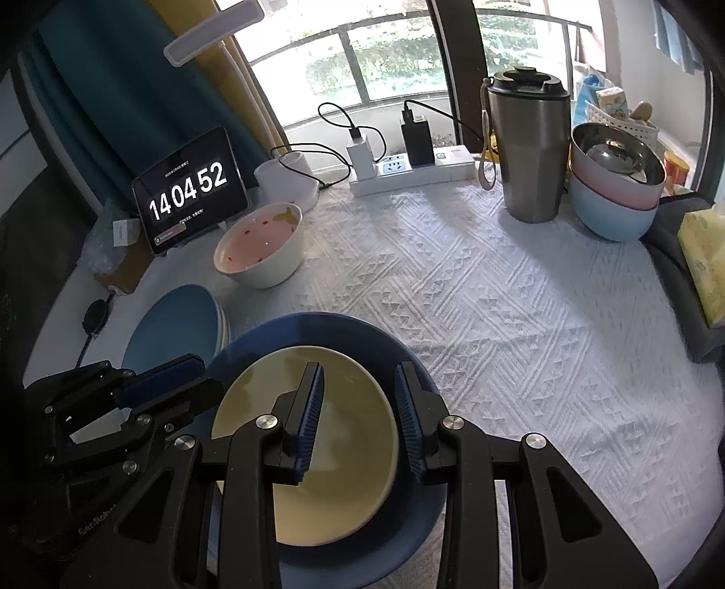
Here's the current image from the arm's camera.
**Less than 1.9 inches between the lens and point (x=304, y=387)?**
No

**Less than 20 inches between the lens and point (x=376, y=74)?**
No

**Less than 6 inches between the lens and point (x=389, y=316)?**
No

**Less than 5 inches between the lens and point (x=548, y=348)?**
No

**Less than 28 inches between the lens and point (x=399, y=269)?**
Yes

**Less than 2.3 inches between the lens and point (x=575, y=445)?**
No

